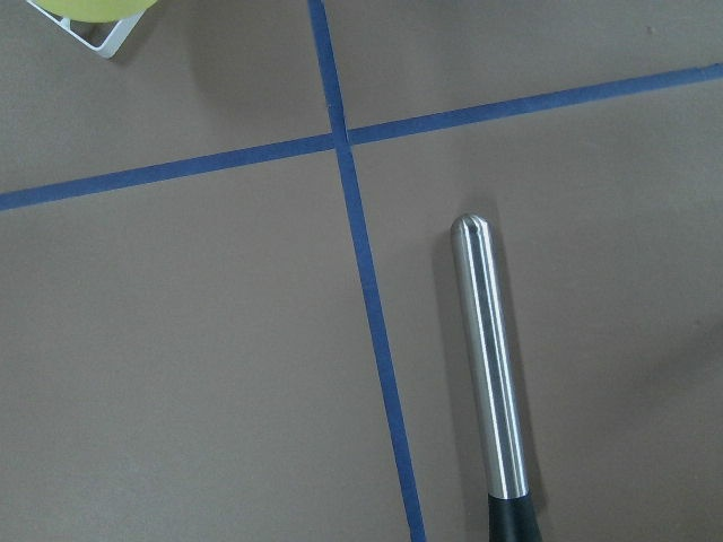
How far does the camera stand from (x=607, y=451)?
34.5 cm

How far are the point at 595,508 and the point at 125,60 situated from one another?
412 millimetres

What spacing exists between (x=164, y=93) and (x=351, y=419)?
23.2cm

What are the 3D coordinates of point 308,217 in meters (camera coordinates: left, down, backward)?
(0.033, -0.035, -0.326)

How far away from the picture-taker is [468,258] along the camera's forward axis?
31.7 cm

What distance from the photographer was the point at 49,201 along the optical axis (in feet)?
1.04

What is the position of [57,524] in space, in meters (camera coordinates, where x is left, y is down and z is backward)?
(0.192, 0.158, -0.328)

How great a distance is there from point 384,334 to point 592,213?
154 mm

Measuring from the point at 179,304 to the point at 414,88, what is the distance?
7.77 inches

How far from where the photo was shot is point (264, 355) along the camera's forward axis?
1.081 feet

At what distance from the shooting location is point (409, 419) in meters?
0.34

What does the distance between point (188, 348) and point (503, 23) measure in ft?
0.92

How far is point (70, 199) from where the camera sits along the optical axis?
31.8cm

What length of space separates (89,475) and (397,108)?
299 mm

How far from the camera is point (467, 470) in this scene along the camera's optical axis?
340mm

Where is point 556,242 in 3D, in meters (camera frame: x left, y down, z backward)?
(-0.124, -0.020, -0.335)

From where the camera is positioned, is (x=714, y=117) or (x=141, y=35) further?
(x=714, y=117)

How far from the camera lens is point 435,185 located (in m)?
0.33

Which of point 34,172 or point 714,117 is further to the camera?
point 714,117

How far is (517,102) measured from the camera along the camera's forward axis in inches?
12.97
